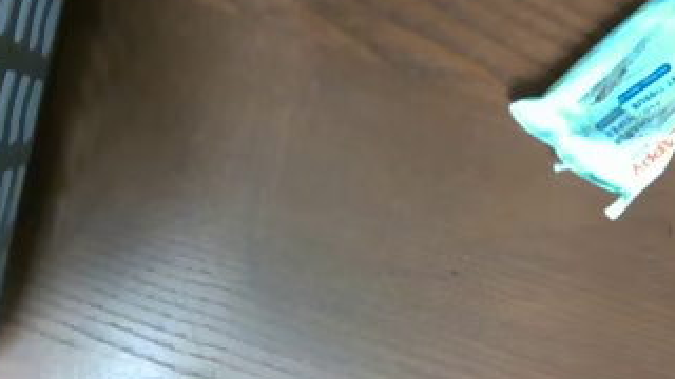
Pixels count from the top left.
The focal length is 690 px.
<question>How far is it from pixel column 566, row 93 over to pixel column 268, row 215, in cm?</question>
<answer>16.0 centimeters</answer>
<question>Guess how far pixel column 372, row 91 is from the lens. In cm, please.</question>
<answer>34.9 centimeters</answer>
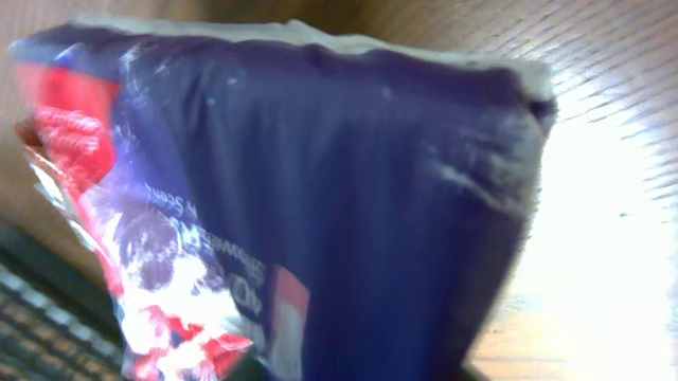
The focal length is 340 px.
<question>How far is it from pixel column 31, row 233 over to pixel column 45, row 274, in cm?</question>
<answer>5.9 centimeters</answer>
<question>Guess how far pixel column 611, row 90 is from the lens. In cm, please.</question>
<answer>11.7 centimeters</answer>
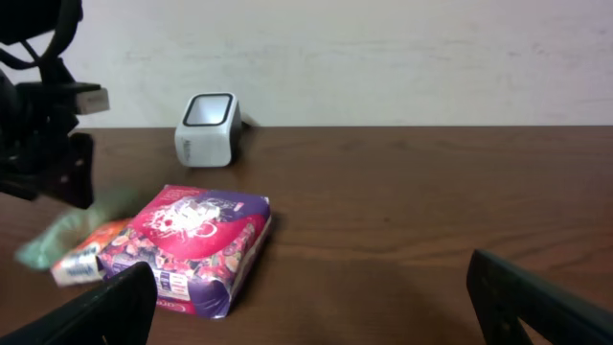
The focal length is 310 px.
<question>How far is it from pixel column 417, row 124 over to pixel column 568, row 237, in cm?</question>
<answer>30.6 centimeters</answer>
<question>Guess how far pixel column 580, row 107 is from the lens. In cm, please.</question>
<answer>52.8 centimeters</answer>
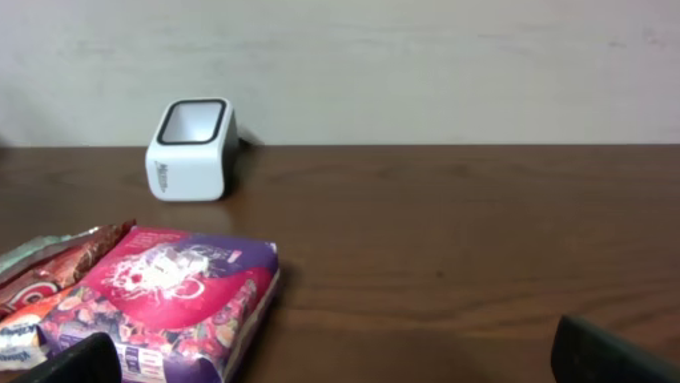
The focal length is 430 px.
<question>How far is it from pixel column 230, row 67 over to pixel column 11, row 186, in cm?</question>
<answer>32.1 centimeters</answer>
<question>Guess how far pixel column 11, row 186 is from the lens. In cm, please.</question>
<answer>53.6 centimeters</answer>
